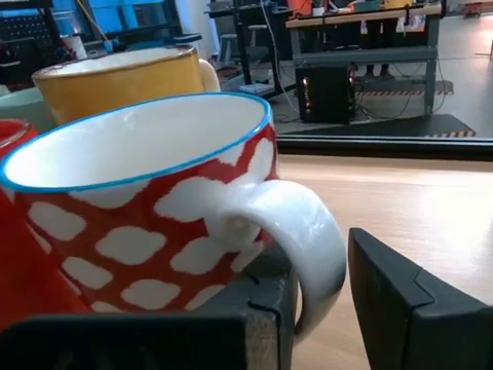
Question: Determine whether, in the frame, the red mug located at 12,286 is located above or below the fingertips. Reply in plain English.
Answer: The red mug located at 12,286 appears below the fingertips in the frame.

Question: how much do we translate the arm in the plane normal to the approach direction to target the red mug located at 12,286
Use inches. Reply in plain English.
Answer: Move 4.6 inches left and 0.9 inches down to align with the red mug located at 12,286.

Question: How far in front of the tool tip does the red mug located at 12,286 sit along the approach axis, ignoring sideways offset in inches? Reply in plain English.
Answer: The red mug located at 12,286 is 0.3 inches ahead.

